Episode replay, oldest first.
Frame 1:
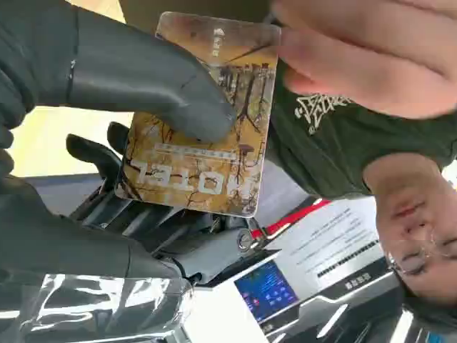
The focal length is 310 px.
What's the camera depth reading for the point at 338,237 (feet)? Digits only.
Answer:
22.7
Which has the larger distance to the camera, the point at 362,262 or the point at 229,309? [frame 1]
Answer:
point at 362,262
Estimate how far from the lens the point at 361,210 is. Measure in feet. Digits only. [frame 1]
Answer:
21.8
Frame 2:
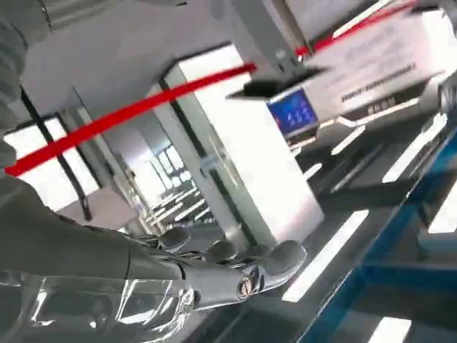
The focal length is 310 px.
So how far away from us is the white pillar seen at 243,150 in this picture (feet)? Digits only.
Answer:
12.7
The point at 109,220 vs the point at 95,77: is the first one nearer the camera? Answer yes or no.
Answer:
yes
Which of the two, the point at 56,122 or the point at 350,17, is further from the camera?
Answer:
point at 350,17
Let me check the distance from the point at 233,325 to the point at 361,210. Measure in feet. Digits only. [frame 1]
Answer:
14.1
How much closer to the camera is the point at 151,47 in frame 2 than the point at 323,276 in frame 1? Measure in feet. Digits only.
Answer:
13.3
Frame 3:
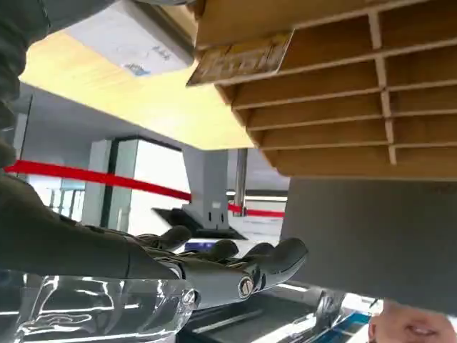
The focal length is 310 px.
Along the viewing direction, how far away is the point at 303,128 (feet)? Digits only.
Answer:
0.8
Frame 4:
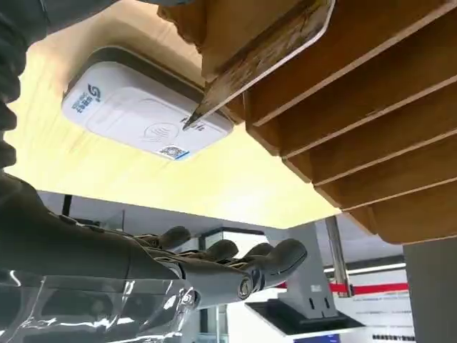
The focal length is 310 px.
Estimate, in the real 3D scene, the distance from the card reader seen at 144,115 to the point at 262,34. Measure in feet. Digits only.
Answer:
0.5
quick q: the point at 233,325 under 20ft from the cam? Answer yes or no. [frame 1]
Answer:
yes
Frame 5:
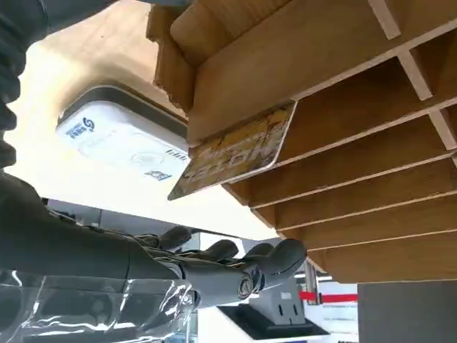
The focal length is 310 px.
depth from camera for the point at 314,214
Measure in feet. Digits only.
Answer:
0.6
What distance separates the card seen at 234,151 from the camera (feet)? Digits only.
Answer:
0.4
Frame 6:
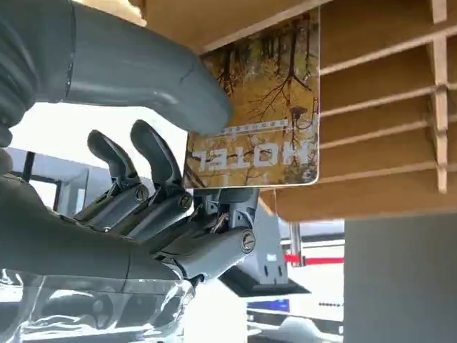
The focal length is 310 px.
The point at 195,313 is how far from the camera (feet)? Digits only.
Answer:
11.4
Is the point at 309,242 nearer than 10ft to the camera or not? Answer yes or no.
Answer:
no
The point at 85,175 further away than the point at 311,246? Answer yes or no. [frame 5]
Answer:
yes
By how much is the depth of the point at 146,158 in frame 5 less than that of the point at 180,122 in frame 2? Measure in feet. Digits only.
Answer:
12.9
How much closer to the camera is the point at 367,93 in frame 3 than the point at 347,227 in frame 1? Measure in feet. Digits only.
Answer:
21.7
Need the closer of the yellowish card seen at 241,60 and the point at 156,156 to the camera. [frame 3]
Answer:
yellowish card seen at 241,60
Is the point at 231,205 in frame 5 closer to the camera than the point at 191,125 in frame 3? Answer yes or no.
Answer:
yes
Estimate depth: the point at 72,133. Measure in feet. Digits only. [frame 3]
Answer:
13.0
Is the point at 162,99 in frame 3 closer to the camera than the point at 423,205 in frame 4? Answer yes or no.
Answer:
no
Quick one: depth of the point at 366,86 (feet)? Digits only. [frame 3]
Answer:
0.6
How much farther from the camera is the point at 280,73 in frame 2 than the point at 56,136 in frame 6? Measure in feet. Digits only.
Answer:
3.5
